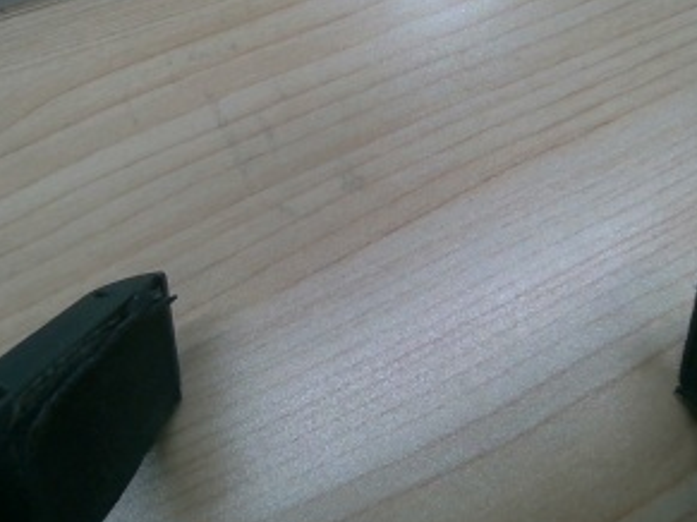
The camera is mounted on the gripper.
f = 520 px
Need depth of point (379, 159) from the camera. Report lengths in inches. Number only.
4.7
I'd like to know the distance between point (1, 187) and point (188, 336). Report lengths in inches. Number only.
2.4
What distance is there between point (223, 132) and point (379, 159)? Report lengths in inches. Number only.
1.5
What distance separates point (1, 187) from the camera? Report lengths in inches. Number only.
4.9
